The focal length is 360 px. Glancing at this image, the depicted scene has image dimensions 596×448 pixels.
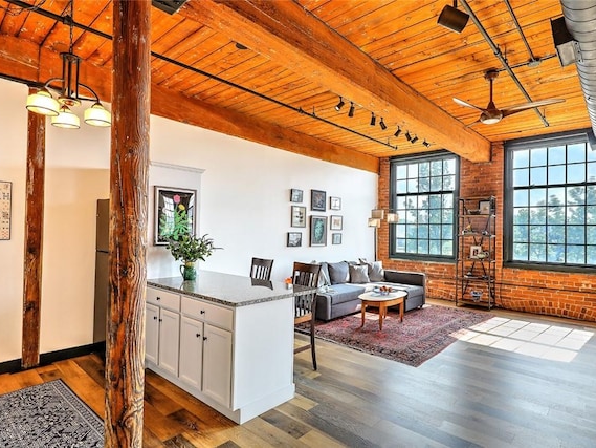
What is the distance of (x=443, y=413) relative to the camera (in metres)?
2.82

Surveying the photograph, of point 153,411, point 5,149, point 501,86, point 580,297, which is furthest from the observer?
point 580,297

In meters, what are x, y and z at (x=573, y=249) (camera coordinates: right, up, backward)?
(4.73, -0.43, -6.11)

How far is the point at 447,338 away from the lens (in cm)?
474

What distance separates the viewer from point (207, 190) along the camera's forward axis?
5.19 m

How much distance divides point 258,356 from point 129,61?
219 cm

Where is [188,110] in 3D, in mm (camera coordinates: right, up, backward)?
(-1484, 1531, -4913)

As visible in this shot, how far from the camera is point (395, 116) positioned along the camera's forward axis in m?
4.36

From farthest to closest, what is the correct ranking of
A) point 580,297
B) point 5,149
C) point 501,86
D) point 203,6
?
point 580,297, point 501,86, point 5,149, point 203,6

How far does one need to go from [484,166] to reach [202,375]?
21.3ft

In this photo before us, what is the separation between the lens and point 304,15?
2886 millimetres

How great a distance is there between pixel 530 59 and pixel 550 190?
12.3 feet

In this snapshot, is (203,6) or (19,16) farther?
(19,16)

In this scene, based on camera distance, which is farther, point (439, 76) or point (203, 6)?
point (439, 76)

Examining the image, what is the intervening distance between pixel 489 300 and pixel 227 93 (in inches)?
226

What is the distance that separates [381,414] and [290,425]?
720 mm

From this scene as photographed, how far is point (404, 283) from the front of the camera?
678 centimetres

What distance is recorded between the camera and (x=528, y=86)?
4256mm

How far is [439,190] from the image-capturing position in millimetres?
7700

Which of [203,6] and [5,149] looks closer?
[203,6]

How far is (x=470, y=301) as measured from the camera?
23.1 ft

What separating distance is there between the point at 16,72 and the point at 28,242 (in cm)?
166

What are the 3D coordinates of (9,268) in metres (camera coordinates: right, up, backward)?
(-2.82, -0.43, -3.59)
